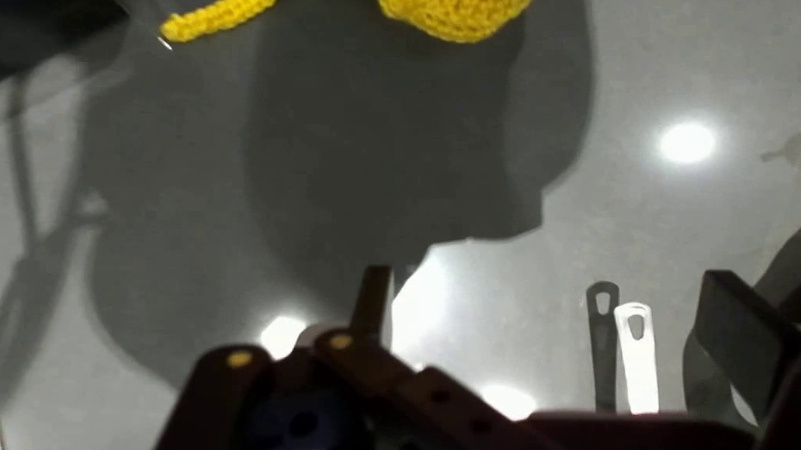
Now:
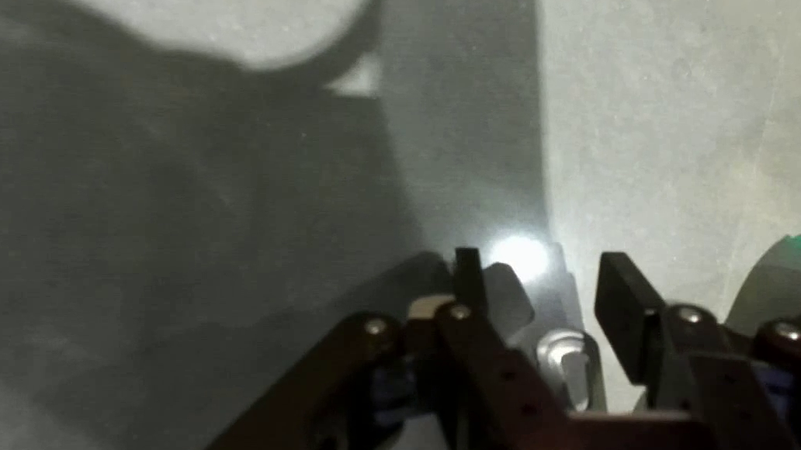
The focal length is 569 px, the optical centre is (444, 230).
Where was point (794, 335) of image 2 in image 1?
on the gripper
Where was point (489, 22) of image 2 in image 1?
[593, 120]
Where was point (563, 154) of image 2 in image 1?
[644, 190]
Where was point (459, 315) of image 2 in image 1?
on the gripper
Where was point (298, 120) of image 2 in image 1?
[493, 202]
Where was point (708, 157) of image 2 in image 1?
[755, 170]
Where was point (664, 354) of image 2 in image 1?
on the gripper
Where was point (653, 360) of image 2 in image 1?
on the gripper
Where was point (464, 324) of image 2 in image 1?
on the gripper
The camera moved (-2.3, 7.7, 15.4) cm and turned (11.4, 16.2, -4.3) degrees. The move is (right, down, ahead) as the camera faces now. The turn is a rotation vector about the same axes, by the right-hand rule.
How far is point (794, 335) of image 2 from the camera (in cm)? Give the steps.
Match in image 1: it moves with the camera, so can't triangulate
Estimated depth ≈ 11.8 cm
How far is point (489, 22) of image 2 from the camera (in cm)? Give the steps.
Match in image 1: (593, 120)
Lens distortion: small
With the camera's turn undone = (593, 120) rotated by (-11.4, -16.2, 4.3) degrees = (431, 242)
Disparity in y = 242 - 22 = 220 px
Pixels from centre = 242 - 230 = 12 px
Depth = (focal length * move down - pixels from centre * move ahead) / disparity = (569 * 7.7 - 12 * 15.4) / 220 = (4381.3 - 184.8) / 220 = 4196.5 / 220 = 19.1 cm
